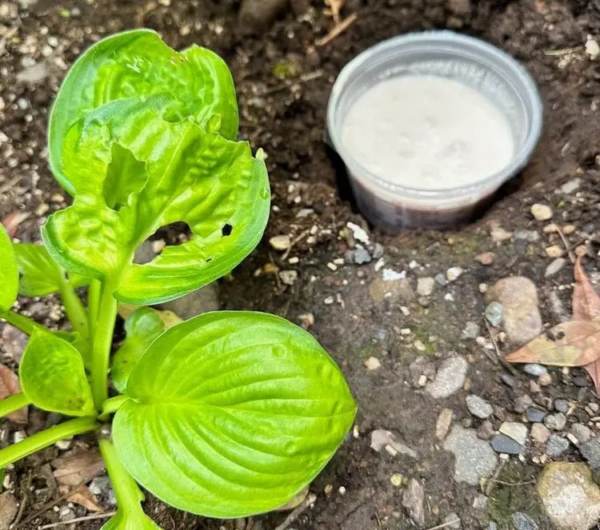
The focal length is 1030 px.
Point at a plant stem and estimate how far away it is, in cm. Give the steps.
Position in the image: (103, 345)
Edges: (97, 408), (108, 284)
Size in the image = √((108 − 97)² + (408 − 284)²) = 124 px
True size ≈ 5.7 cm
Distance = focal length × true size ÷ size in the image = 1030 × 5.7 ÷ 124 = 47.3 cm
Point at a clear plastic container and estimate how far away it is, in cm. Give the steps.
Position in the image: (452, 66)
Edges: (367, 218), (492, 45)
Size in the image = √((492 − 367)² + (218 − 45)²) = 213 px
True size ≈ 12.6 cm
Distance = focal length × true size ÷ size in the image = 1030 × 12.6 ÷ 213 = 60.9 cm
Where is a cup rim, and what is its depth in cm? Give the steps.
Position in the image: (469, 45)
Edges: (328, 106), (542, 114)
Size in the image = √((542 − 328)² + (114 − 106)²) = 214 px
True size ≈ 12.4 cm
Distance = focal length × true size ÷ size in the image = 1030 × 12.4 ÷ 214 = 59.7 cm
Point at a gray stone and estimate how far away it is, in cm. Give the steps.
Position in the image: (518, 308)
Edges: (507, 277), (528, 341)
Size in the image = √((528 − 507)² + (341 − 277)²) = 67 px
True size ≈ 3.4 cm
Distance = focal length × true size ÷ size in the image = 1030 × 3.4 ÷ 67 = 52.3 cm
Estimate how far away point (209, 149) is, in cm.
43.7
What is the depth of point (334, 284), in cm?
53.9
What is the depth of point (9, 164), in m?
0.562
